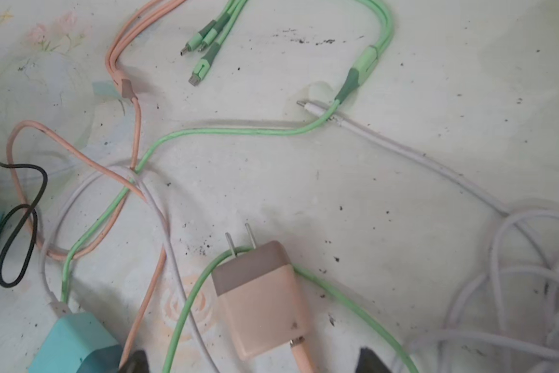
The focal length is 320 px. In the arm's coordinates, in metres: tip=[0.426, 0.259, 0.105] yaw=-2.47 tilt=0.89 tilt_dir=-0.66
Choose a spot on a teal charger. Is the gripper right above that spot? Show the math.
Teal charger: pixel (75, 363)
Spot straight below the gripper: (289, 349)
Offset right in the image ~ -0.118 m
Offset up in the image ~ -0.007 m
Image right, in the arm's axes = (cos(yaw), sin(yaw)) = (cos(-2.47), sin(-2.47)) = (-0.783, -0.622)
Image up, in the arm's axes = (-sin(yaw), cos(yaw)) = (0.622, -0.783)
Move = offset right * image right + offset up * image up = -0.118 * (-0.783, -0.622) + (-0.007) * (0.622, -0.783) = (0.088, 0.079) m
Target = tip + move = (0.426, 0.259) + (0.088, 0.079) = (0.514, 0.338) m
Distance to move = sqrt(0.088**2 + 0.079**2) = 0.118 m
Lined up (within 0.02 m)? 0.118 >= 0.02, so no
